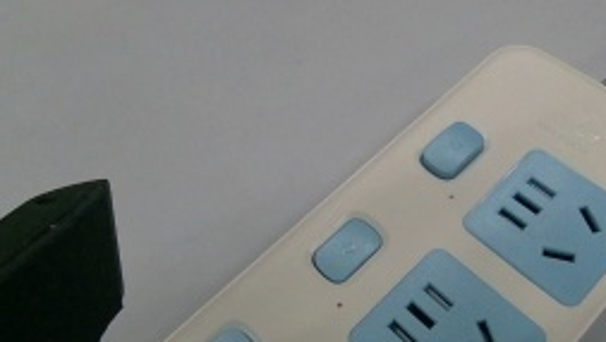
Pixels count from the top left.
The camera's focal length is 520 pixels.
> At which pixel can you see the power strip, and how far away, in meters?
x=427, y=300, 0.123 meters
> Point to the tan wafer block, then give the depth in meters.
not in frame
